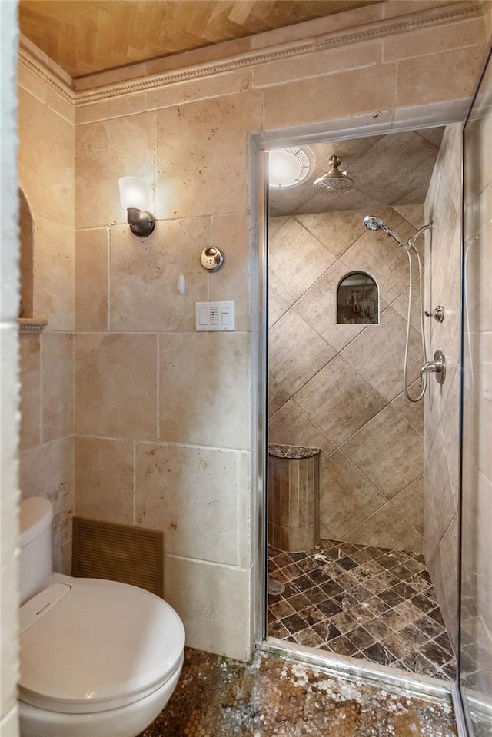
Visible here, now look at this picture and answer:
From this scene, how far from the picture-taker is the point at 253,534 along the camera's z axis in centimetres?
146

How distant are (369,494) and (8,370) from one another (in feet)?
8.49

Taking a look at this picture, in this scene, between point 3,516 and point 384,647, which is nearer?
point 3,516

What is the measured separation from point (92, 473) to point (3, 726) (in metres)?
1.44

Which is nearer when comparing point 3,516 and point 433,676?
point 3,516

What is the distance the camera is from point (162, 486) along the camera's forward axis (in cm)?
155

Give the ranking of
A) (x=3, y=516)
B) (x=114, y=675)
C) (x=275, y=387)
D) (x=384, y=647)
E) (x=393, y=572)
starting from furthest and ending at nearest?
1. (x=275, y=387)
2. (x=393, y=572)
3. (x=384, y=647)
4. (x=114, y=675)
5. (x=3, y=516)

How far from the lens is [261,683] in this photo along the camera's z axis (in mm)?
1376

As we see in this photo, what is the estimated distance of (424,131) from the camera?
67.2 inches

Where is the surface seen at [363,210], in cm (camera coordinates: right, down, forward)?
(79, -107, 249)

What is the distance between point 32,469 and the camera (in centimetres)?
149

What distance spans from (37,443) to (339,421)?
6.05ft

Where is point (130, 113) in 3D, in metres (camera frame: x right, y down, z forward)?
(-0.49, -1.07, 1.56)

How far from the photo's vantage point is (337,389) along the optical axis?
8.48 feet

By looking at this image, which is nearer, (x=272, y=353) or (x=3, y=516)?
(x=3, y=516)

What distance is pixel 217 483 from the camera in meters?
1.48

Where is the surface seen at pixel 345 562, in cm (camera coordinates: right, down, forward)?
(62, 120, 229)

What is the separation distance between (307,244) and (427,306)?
912 millimetres

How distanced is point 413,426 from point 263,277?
1.58m

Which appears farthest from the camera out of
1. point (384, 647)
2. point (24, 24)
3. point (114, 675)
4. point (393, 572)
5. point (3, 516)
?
point (393, 572)

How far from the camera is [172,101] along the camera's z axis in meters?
1.50

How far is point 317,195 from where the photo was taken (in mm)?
2295

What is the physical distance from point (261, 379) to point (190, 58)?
4.26ft
